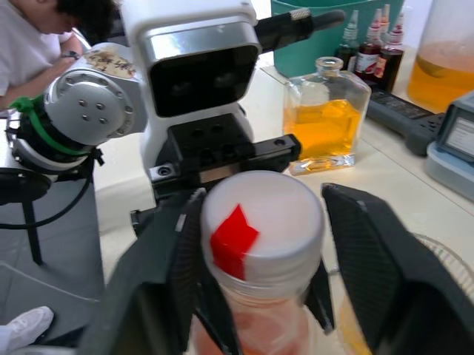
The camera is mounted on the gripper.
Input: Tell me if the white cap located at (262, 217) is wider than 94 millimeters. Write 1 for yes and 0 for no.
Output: 0
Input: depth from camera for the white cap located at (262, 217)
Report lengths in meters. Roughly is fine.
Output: 0.09 meters
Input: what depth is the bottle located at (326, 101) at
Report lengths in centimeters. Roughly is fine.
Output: 35 centimeters
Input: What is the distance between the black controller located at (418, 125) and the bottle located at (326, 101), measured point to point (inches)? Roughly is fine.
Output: 6 inches
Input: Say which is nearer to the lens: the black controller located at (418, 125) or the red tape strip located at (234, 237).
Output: the red tape strip
